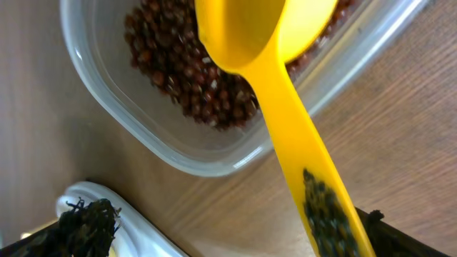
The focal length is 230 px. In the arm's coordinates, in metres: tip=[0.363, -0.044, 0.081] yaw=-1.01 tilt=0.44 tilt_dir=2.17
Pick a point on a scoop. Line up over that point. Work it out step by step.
Scoop: pixel (255, 32)
Going straight down, the gripper lands at: (280, 127)
Gap right in the image: about -0.007 m
Gap up in the image: about 0.067 m
Image right, in the arm's axes = (cos(yaw), sin(yaw)) = (cos(-1.01), sin(-1.01)) = (0.532, -0.847)
Image up, in the arm's axes = (-sin(yaw), cos(yaw)) = (0.847, 0.532)
Move = gap right * image right + gap up * image up = -0.007 * (0.532, -0.847) + 0.067 * (0.847, 0.532) = (0.053, 0.042) m
New position = tip + move = (0.363, -0.044) + (0.053, 0.042) = (0.416, -0.002) m
Length of the move = sqrt(0.053^2 + 0.042^2) = 0.068 m
Lined up before moving (within 0.02 m)? 0.068 >= 0.02, so no
